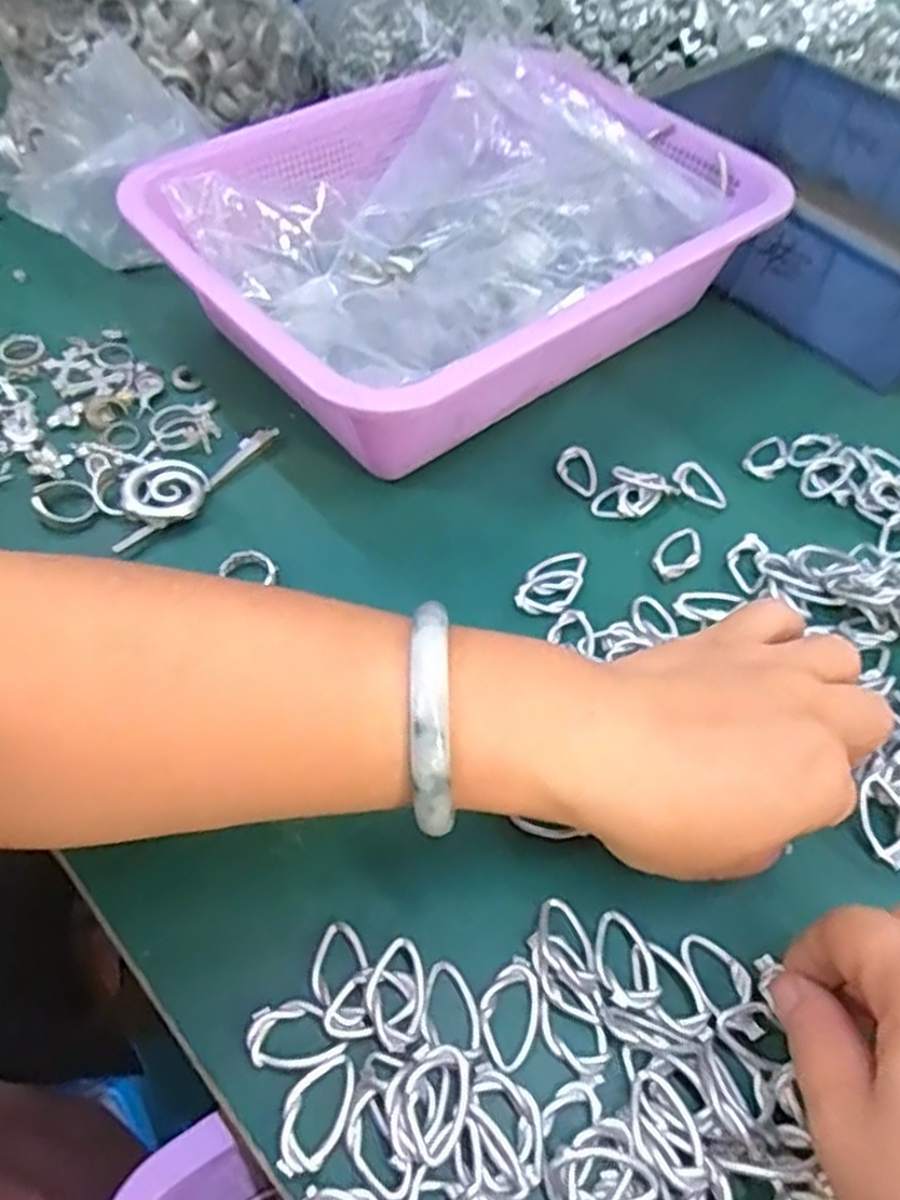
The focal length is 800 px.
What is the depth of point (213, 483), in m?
0.38
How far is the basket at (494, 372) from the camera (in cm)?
44.0
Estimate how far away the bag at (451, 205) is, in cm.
44.3
